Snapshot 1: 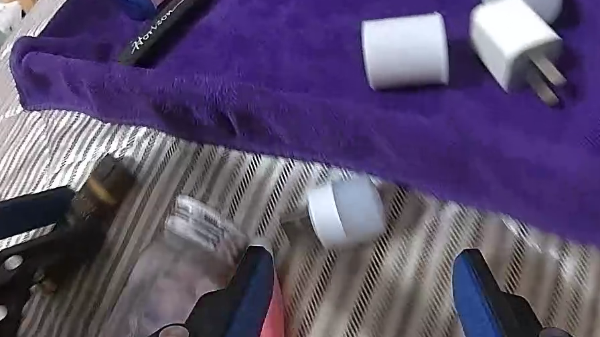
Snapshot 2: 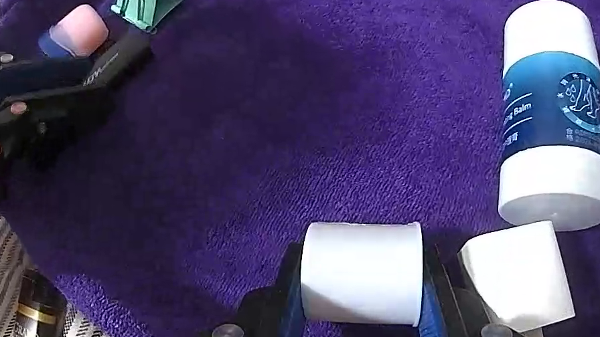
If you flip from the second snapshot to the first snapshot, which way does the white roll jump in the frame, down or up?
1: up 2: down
1
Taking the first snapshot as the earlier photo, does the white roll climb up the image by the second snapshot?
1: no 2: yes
1
